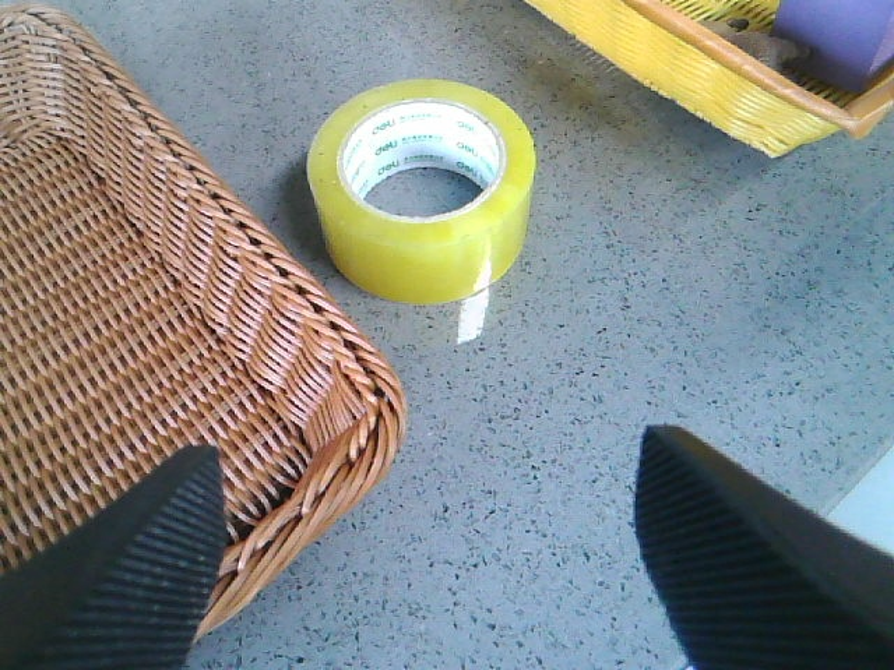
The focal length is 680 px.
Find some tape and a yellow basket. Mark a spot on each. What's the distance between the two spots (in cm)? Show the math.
Tape: pixel (411, 124), depth ~ 36.9 cm
Yellow basket: pixel (657, 41), depth ~ 37.3 cm
Offset in the image plane ~ 14.0 cm
Depth offset = 37.3 - 36.9 = 0.4 cm
Straight-line distance = sqrt(offset in the image plane**2 + depth offset**2) = sqrt(14.0**2 + 0.4**2) = 14.0 cm
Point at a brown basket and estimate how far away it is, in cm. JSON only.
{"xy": [162, 327], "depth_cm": 32.4}
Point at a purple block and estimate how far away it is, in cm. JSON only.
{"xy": [848, 34], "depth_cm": 36.1}
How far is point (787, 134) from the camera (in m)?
0.344
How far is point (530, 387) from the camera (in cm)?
31.8
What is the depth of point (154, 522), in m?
0.082
